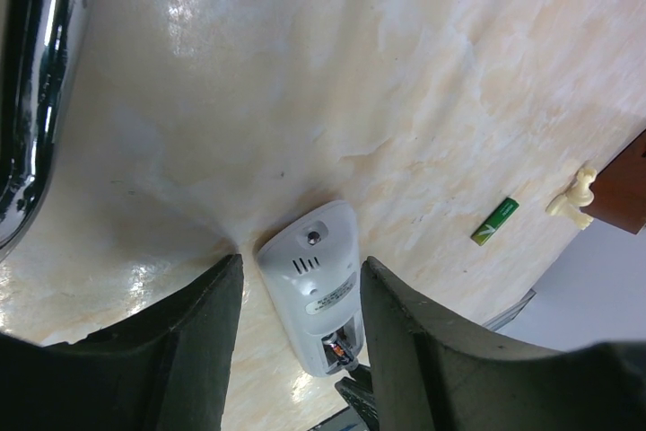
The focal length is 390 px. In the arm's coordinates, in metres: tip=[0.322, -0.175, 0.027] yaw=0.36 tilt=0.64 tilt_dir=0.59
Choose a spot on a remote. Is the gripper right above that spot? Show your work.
Remote: at (315, 269)
Going straight down, the gripper lands at: (293, 262)
Offset right in the image ≈ 0.008 m
Offset up in the image ≈ -0.005 m
Image right, in the arm's axes = (cos(yaw), sin(yaw)) = (cos(0.36), sin(0.36)) = (0.936, 0.352)
Image up, in the arm's axes = (-sin(yaw), cos(yaw)) = (-0.352, 0.936)
Move = offset right * image right + offset up * image up = 0.008 * (0.936, 0.352) + (-0.005) * (-0.352, 0.936) = (0.009, -0.002) m
New position = tip + move = (0.322, -0.175) + (0.009, -0.002) = (0.331, -0.177) m
Distance to move = sqrt(0.009^2 + (-0.002)^2) = 0.009 m
Lined up (within 0.02 m)? 0.009 < 0.02, so yes
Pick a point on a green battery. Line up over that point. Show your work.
Green battery: at (495, 221)
Going straight down, the gripper lands at: (293, 262)
Offset right in the image ≈ 0.197 m
Offset up in the image ≈ -0.090 m (as if seen from straight overhead; perspective puts the point's pixel above the landing spot)
Image right, in the arm's axes = (cos(yaw), sin(yaw)) = (cos(0.36), sin(0.36)) = (0.936, 0.352)
Image up, in the arm's axes = (-sin(yaw), cos(yaw)) = (-0.352, 0.936)
Move = offset right * image right + offset up * image up = 0.197 * (0.936, 0.352) + (-0.090) * (-0.352, 0.936) = (0.216, -0.015) m
New position = tip + move = (0.322, -0.175) + (0.216, -0.015) = (0.538, -0.190) m
Distance to move = sqrt(0.216^2 + (-0.015)^2) = 0.217 m
Lined up already (within 0.02 m)? 0.217 >= 0.02, so no
